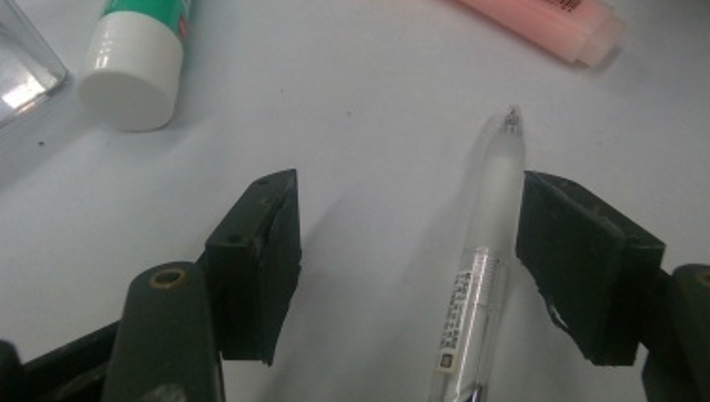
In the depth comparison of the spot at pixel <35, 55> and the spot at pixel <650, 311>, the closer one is the spot at pixel <650, 311>.
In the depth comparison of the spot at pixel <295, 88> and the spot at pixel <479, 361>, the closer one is the spot at pixel <479, 361>.
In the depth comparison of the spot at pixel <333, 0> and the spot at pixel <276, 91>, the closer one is the spot at pixel <276, 91>.
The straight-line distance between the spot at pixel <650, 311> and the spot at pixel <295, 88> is 0.119 m.
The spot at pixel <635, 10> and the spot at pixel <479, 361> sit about 0.160 m from each other.
